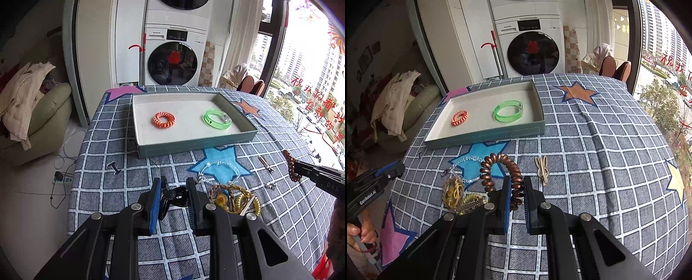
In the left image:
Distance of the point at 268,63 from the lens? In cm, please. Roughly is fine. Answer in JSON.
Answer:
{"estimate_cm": 81}
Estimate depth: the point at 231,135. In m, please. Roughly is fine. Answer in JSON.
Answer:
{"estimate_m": 0.26}
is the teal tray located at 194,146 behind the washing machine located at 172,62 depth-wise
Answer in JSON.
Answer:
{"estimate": false}
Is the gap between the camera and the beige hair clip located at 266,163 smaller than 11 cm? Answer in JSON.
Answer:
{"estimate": false}
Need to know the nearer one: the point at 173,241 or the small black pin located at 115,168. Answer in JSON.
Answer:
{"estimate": "point at 173,241"}
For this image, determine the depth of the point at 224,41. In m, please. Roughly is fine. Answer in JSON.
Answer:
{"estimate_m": 1.13}
